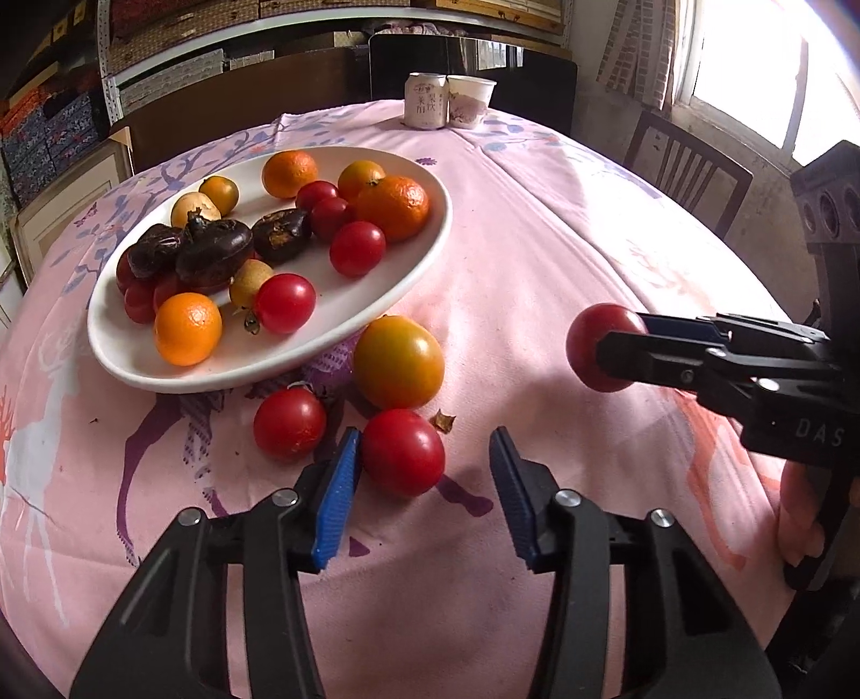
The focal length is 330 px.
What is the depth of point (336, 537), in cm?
7.8
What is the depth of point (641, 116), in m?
0.571
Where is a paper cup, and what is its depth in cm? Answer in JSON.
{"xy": [471, 99], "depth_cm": 37.9}
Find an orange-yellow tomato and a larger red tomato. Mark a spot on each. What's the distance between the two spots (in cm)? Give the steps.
Orange-yellow tomato: pixel (396, 359), depth ~ 12.1 cm
Larger red tomato: pixel (402, 451), depth ~ 10.6 cm
Gap in the image plane ~ 3.0 cm
Depth gap = 12.1 - 10.6 = 1.5 cm
Distance = sqrt(gap in the image plane**2 + depth gap**2) = sqrt(3.0**2 + 1.5**2) = 3.4 cm
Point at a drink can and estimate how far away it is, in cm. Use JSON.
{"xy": [427, 99], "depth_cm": 37.2}
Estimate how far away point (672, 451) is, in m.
0.128
